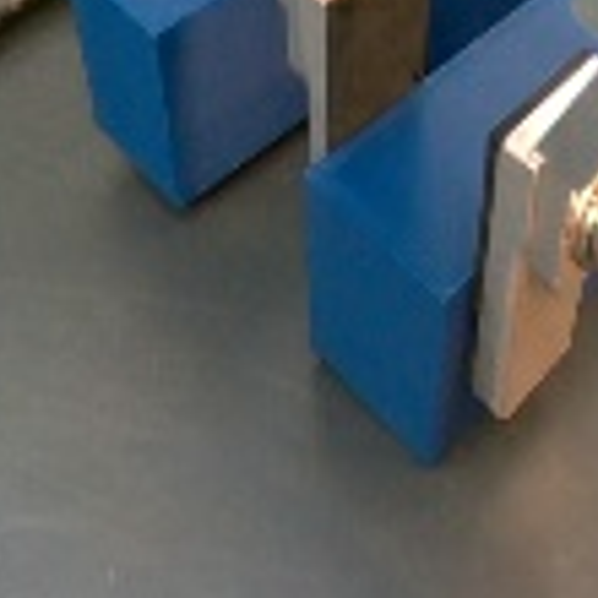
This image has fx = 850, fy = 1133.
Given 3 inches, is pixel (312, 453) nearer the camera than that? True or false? False
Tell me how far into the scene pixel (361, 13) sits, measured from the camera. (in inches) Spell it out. Six inches
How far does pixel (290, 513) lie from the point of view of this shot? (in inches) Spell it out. Five inches
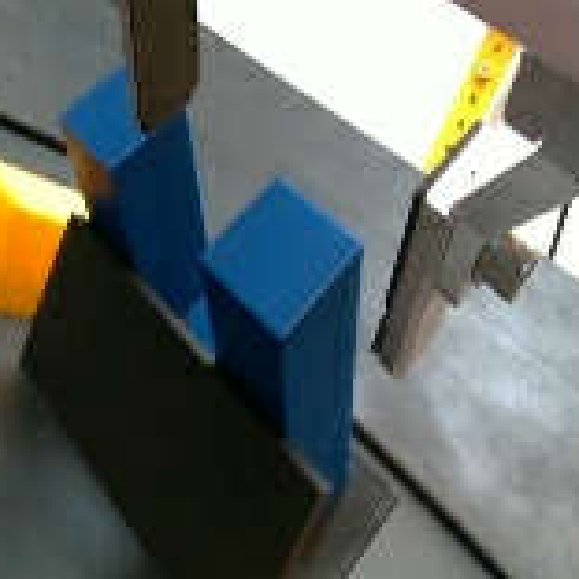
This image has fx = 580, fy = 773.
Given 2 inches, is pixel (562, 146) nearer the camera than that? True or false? False
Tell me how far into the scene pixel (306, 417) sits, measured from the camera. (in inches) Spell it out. Seven inches
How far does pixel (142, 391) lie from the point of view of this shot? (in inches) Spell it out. Seven inches
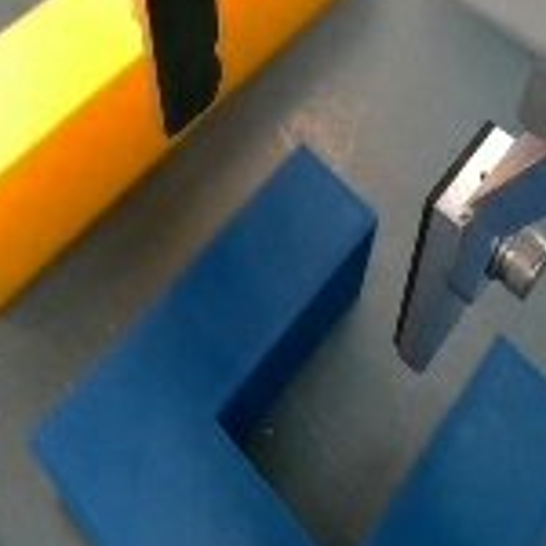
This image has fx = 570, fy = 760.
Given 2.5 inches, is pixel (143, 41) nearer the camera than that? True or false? False
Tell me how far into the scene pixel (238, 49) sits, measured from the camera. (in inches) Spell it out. Eight inches
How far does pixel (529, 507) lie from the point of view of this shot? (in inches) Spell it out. Five inches
